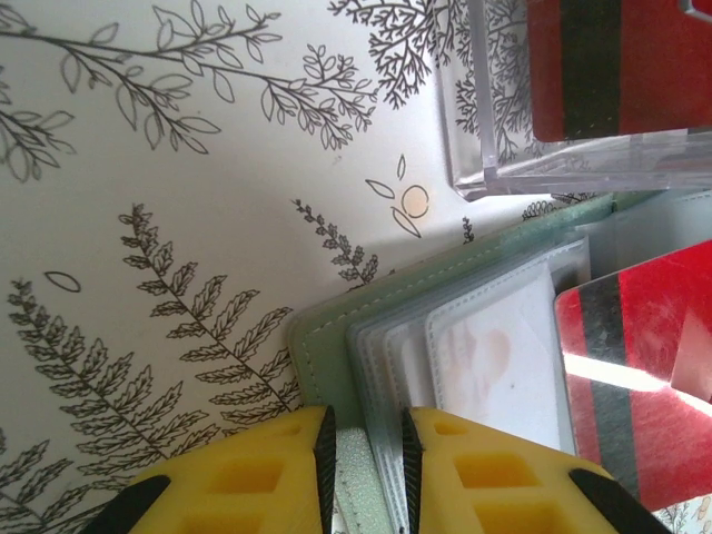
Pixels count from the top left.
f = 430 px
Say the depth of the spot at (302, 349). 0.090 metres
Say the depth of the spot at (215, 145). 0.074 metres
Say the depth of the spot at (255, 245). 0.081 metres
Say the depth of the spot at (131, 237). 0.071 metres
Say the depth of the spot at (635, 421). 0.118 metres
